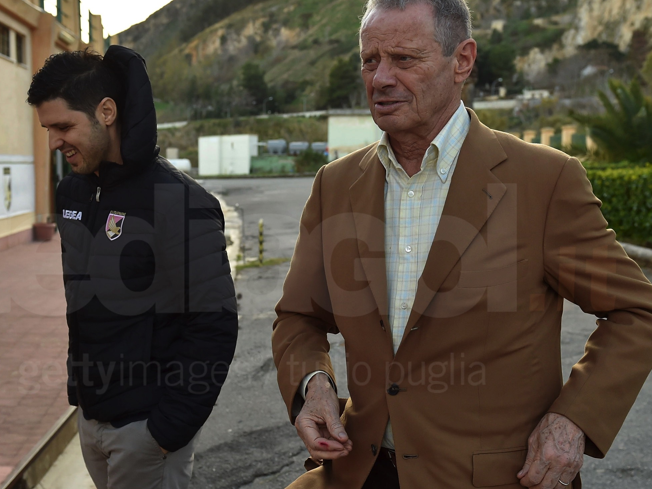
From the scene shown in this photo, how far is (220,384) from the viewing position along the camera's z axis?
2.49m

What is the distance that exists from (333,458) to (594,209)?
34.3 inches

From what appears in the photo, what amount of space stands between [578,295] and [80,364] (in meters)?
1.50

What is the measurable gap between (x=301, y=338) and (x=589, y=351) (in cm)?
73

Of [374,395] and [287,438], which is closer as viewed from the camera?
[374,395]

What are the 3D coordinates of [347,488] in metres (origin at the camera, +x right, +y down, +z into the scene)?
(0.06, 0.64, 2.08)

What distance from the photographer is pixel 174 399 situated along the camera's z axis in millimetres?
2391

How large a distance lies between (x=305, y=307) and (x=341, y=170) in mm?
394

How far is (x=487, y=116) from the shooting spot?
6763cm

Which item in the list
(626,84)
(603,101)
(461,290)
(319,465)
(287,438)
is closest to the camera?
(461,290)

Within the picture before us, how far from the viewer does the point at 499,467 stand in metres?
1.92

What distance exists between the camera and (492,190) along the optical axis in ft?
6.43

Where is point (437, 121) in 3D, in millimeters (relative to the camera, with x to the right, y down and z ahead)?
(278, -308, 2044)

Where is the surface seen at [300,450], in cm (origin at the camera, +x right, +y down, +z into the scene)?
(-16, 127, 490)

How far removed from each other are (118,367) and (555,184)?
4.49ft

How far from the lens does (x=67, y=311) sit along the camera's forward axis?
2.52 metres

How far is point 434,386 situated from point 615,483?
9.63ft

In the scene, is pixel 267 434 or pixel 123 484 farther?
pixel 267 434

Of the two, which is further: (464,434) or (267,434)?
(267,434)

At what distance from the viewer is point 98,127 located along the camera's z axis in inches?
96.9

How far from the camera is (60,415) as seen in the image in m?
5.46

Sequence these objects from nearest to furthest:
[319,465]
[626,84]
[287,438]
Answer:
[319,465] → [287,438] → [626,84]

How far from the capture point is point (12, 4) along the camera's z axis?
16003 mm
